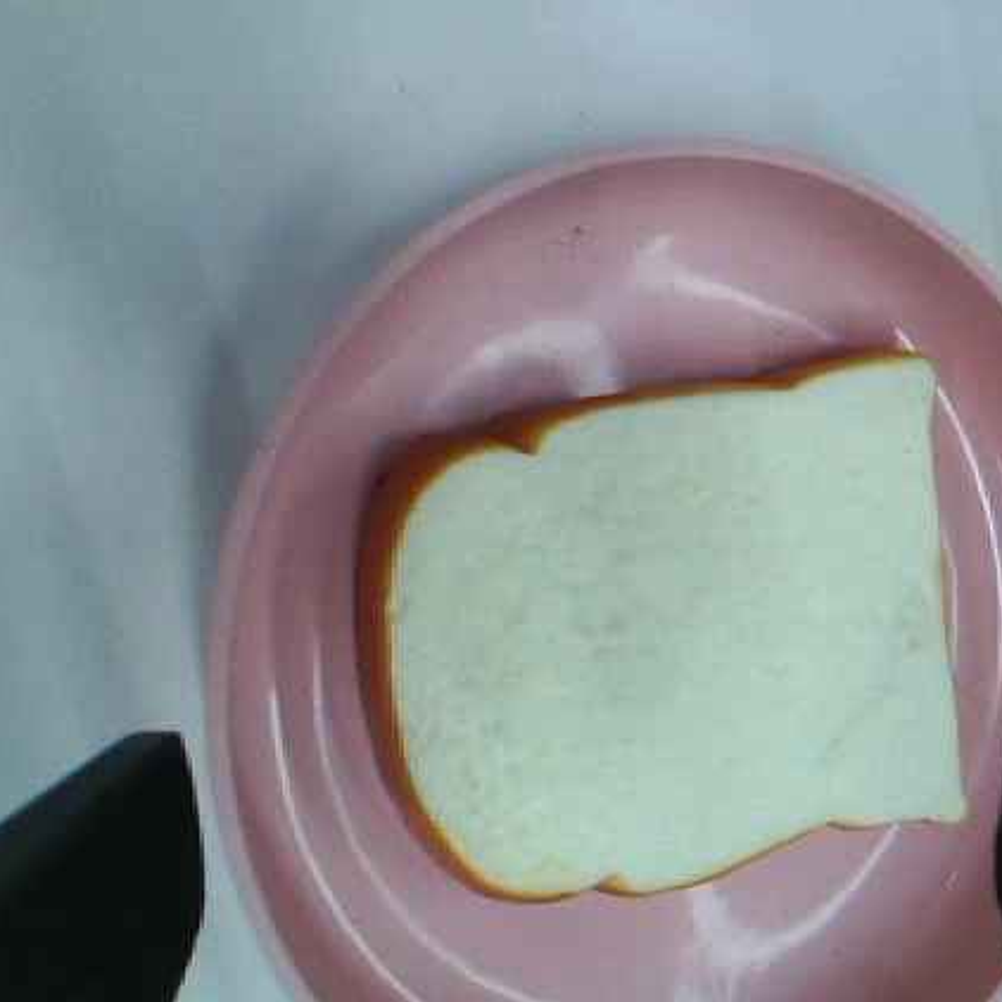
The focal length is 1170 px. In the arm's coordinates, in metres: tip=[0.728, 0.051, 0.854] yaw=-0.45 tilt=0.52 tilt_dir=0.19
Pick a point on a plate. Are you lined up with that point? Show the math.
Plate: pixel (796, 986)
Spot straight below the gripper: (326, 625)
Gap right in the image: about 0.109 m
Gap up in the image: about -0.090 m
Image right, in the arm's axes = (cos(yaw), sin(yaw)) = (cos(-0.45), sin(-0.45)) = (0.900, -0.435)
Image up, in the arm's axes = (-sin(yaw), cos(yaw)) = (0.435, 0.900)
Move = gap right * image right + gap up * image up = 0.109 * (0.900, -0.435) + (-0.090) * (0.435, 0.900) = (0.059, -0.128) m
New position = tip + move = (0.728, 0.051) + (0.059, -0.128) = (0.787, -0.077) m
Distance to move = sqrt(0.059^2 + (-0.128)^2) = 0.141 m
Lined up (within 0.02 m)? 0.141 >= 0.02, so no
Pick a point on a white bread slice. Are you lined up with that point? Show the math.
White bread slice: pixel (654, 618)
Spot straight below the gripper: (326, 625)
Gap right in the image: about 0.060 m
Gap up in the image: about 0.001 m
Image right, in the arm's axes = (cos(yaw), sin(yaw)) = (cos(-0.45), sin(-0.45)) = (0.900, -0.435)
Image up, in the arm's axes = (-sin(yaw), cos(yaw)) = (0.435, 0.900)
Move = gap right * image right + gap up * image up = 0.060 * (0.900, -0.435) + 0.001 * (0.435, 0.900) = (0.054, -0.025) m
New position = tip + move = (0.728, 0.051) + (0.054, -0.025) = (0.782, 0.026) m
Distance to move = sqrt(0.054^2 + (-0.025)^2) = 0.060 m
Lined up (within 0.02 m)? 0.060 >= 0.02, so no
